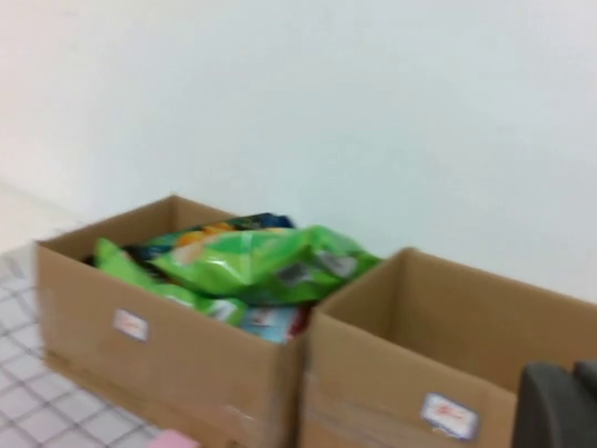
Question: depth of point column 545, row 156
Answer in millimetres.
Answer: Approx. 605 mm.

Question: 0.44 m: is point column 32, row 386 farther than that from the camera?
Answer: Yes.

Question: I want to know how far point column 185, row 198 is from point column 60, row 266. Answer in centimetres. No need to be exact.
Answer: Approx. 26 cm.

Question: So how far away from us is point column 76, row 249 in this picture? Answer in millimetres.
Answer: Approx. 739 mm.

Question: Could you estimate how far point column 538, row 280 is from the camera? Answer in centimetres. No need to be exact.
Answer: Approx. 64 cm.

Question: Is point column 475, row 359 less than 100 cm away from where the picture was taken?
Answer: Yes.

